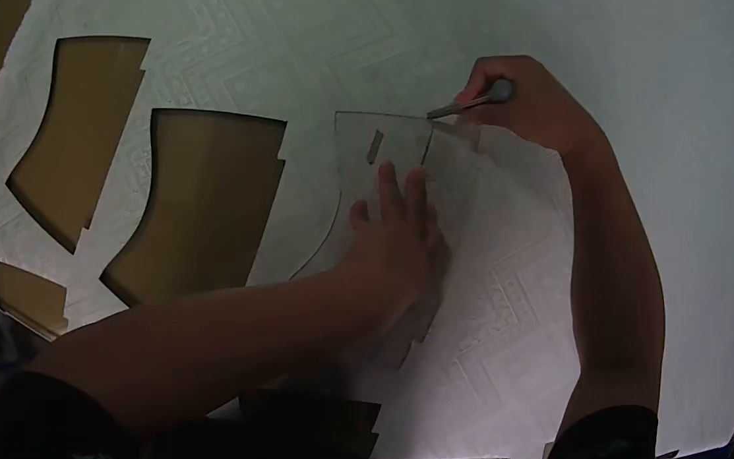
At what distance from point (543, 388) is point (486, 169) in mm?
288

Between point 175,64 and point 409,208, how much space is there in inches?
12.23

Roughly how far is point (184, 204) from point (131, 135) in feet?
0.354

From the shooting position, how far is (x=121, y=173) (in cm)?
40.3

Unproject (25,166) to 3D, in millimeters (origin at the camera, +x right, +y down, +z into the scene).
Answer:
(-454, -67, 393)

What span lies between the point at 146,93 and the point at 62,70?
0.151m

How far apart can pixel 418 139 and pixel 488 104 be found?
0.307 feet

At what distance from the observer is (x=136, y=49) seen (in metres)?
0.396

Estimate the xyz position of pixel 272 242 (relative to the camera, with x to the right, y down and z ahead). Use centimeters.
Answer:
(-9.9, 1.5, 41.7)

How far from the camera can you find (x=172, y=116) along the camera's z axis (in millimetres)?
407

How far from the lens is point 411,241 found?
0.370 meters

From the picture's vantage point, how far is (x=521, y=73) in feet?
1.065

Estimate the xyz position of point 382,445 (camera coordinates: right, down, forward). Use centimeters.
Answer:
(2.3, 26.5, 44.4)

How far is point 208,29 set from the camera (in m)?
0.403

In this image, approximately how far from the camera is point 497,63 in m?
0.335

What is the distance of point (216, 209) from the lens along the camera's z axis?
0.414 metres

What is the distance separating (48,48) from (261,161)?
35.8cm

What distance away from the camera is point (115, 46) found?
394 millimetres
